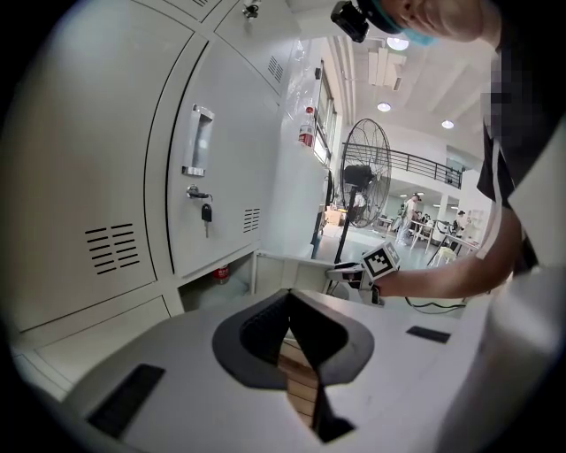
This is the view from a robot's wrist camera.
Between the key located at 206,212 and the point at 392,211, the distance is five hundred eighty-six centimetres.
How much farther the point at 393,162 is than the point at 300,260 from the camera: three hundred fifty-eight centimetres.
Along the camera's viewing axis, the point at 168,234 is seventeen centimetres out.
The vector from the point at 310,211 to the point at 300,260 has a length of thirty-six centimetres.
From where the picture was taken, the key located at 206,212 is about eighteen centimetres away.
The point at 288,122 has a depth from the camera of forty centimetres.
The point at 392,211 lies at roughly four hundred twenty-five centimetres from the camera.
